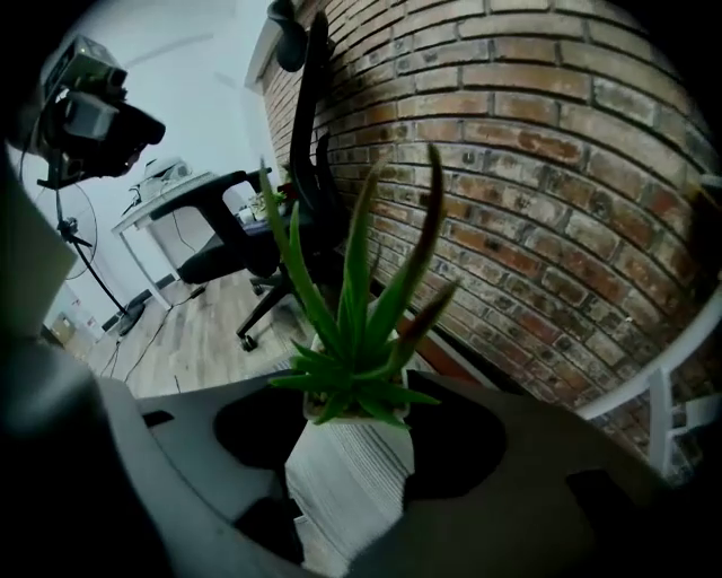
* **the surface at (297, 331) to the surface at (352, 195) dist (inches):** 25.6
* **camera range to the surface at (384, 437) (inches):** 7.6
* **the surface at (387, 277) distance from lens (inches):** 29.1
* **nearest to cam (the surface at (297, 331)|the surface at (465, 185)):** surface at (465, 185)
* **measured depth of the surface at (352, 195) (inches):** 25.8
